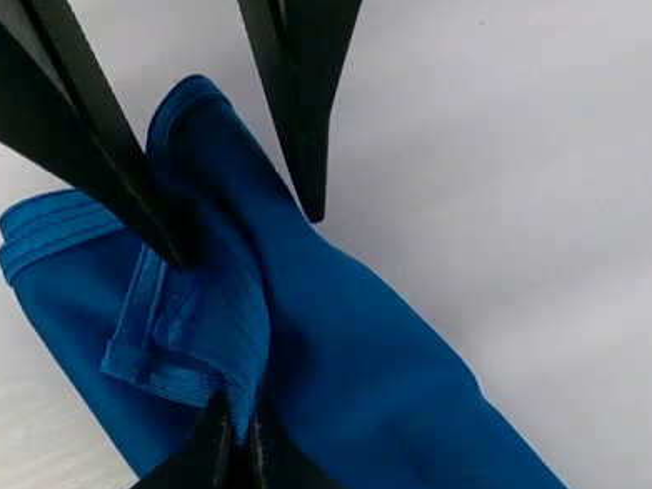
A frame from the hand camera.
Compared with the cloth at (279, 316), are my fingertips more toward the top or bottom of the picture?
bottom
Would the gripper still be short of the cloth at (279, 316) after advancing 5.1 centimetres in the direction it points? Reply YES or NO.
NO
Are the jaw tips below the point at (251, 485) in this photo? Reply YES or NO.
NO
